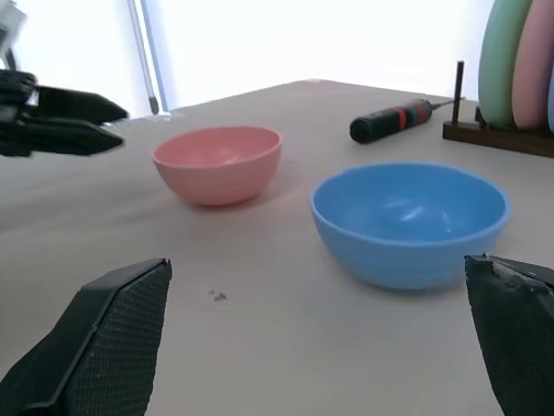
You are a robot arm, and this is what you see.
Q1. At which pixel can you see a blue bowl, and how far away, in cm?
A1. 410,221, 34.1 cm

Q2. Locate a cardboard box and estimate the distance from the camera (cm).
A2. No cardboard box in view, so I can't say.

